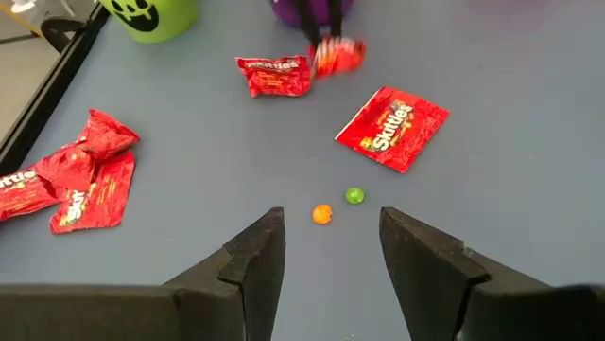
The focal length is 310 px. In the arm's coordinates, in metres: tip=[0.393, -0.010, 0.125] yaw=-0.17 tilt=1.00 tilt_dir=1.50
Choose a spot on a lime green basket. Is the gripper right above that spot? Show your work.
Lime green basket: pixel (156, 19)
Going straight down, the gripper lands at: (349, 311)
Offset right in the image: about -0.227 m
Offset up in the image: about 0.367 m
Image right, in the arm's axes = (cos(yaw), sin(yaw)) = (cos(-0.17), sin(-0.17)) = (0.986, -0.169)
Image up, in the arm's axes = (-sin(yaw), cos(yaw)) = (0.169, 0.986)
Move = offset right * image right + offset up * image up = -0.227 * (0.986, -0.169) + 0.367 * (0.169, 0.986) = (-0.162, 0.400) m
Goal = tip + move = (0.393, -0.010) + (-0.162, 0.400) = (0.231, 0.390) m
Length of the move = sqrt((-0.162)^2 + 0.400^2) = 0.432 m
Lined up (within 0.02 m)? 0.432 >= 0.02, so no
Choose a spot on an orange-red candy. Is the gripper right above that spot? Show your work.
Orange-red candy: pixel (322, 211)
Going straight down, the gripper lands at: (349, 311)
Offset right in the image: about -0.015 m
Offset up in the image: about 0.074 m
Image right, in the arm's axes = (cos(yaw), sin(yaw)) = (cos(-0.17), sin(-0.17)) = (0.986, -0.169)
Image up, in the arm's axes = (-sin(yaw), cos(yaw)) = (0.169, 0.986)
Move = offset right * image right + offset up * image up = -0.015 * (0.986, -0.169) + 0.074 * (0.169, 0.986) = (-0.002, 0.075) m
Goal = tip + move = (0.393, -0.010) + (-0.002, 0.075) = (0.391, 0.065) m
Length of the move = sqrt((-0.002)^2 + 0.075^2) = 0.075 m
Lined up (within 0.02 m)? 0.075 >= 0.02, so no
